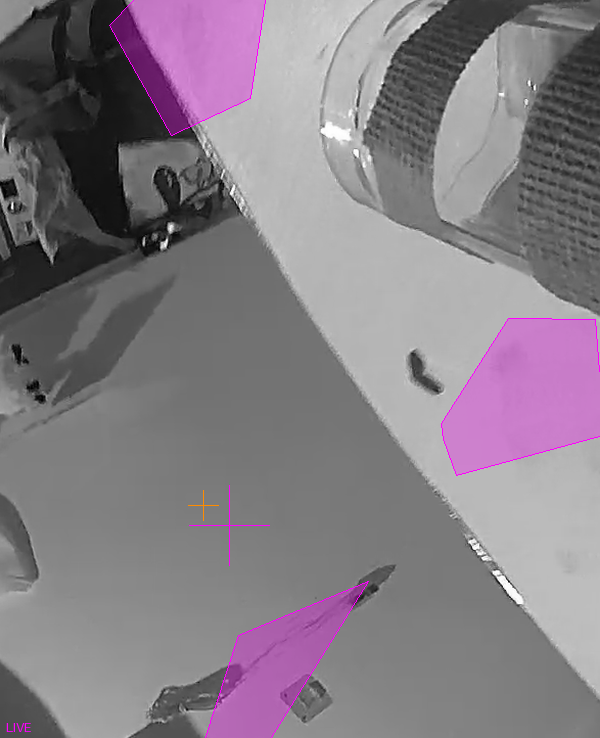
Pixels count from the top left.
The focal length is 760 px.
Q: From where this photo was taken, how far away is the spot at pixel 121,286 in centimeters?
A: 111.1 cm or so.
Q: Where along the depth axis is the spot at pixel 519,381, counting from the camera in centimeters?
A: It's roughly 33.5 cm from the lens.
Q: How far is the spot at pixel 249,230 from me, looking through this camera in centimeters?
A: Looks like 117.0 cm.
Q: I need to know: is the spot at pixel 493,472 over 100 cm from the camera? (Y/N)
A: N.
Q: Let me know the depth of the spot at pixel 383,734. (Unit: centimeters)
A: It's 99.3 cm away.
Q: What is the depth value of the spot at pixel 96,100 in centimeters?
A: I'd say 113.0 cm.
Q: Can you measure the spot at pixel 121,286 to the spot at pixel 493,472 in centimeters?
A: 81.2 cm or so.
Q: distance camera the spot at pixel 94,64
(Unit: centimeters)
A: 113.9 cm from the camera.
